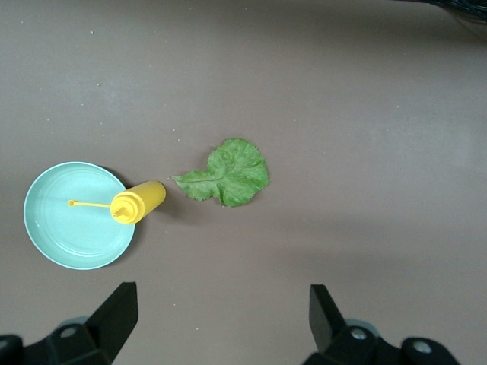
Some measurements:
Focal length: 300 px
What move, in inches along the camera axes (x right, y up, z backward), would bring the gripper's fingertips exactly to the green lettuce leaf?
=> (-0.2, 3.0, -14.8)
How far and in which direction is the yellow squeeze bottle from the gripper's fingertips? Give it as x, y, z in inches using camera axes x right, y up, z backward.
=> (-5.7, 1.3, -9.8)
